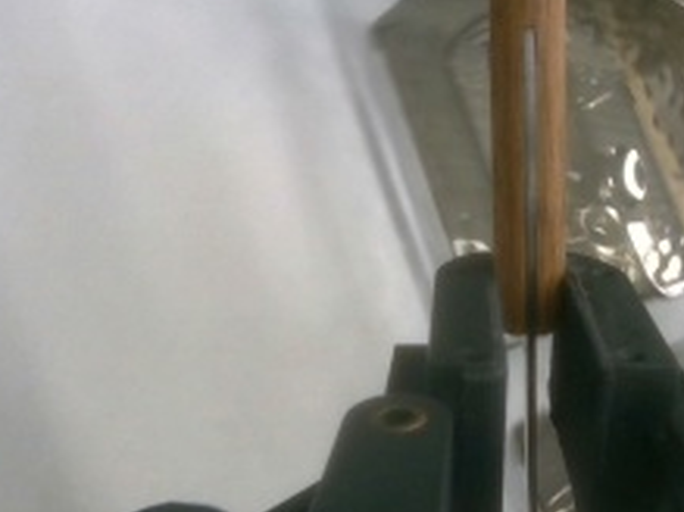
Can you tell how much farther the camera is from point (148, 257) than from the handle at pixel (526, 107) in centimetres?
About 11.0 cm.
From the camera's point of view, is point (616, 70) more than 70 cm away? Answer yes or no.
No.
Distance of point (245, 463) from the lens in centimetres?
About 18.9 cm.
i need the depth for point (626, 341)
(Unit: centimetres)
About 7.2 cm.
Say the depth of point (626, 401). (Unit: centimetres)
About 6.8 cm.
How long would a straight line from point (616, 70) to the handle at pixel (526, 107) be in centimetres?
About 41.8 cm.
What is the direct line distance between point (148, 257) and point (594, 276) in centimetres?
About 13.5 cm.
How far is point (626, 401) located from point (245, 463) in centimetres?
About 13.9 cm.
